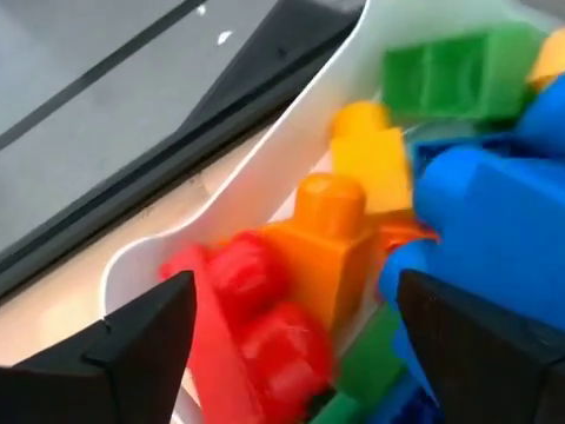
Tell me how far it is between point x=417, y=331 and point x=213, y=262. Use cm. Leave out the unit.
7.1

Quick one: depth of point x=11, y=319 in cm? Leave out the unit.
22.7

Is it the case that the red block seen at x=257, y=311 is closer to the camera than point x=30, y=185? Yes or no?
yes

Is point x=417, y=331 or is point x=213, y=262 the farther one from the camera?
point x=213, y=262

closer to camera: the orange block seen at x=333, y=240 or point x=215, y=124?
orange block seen at x=333, y=240

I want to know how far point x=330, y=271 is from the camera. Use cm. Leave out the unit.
12.9

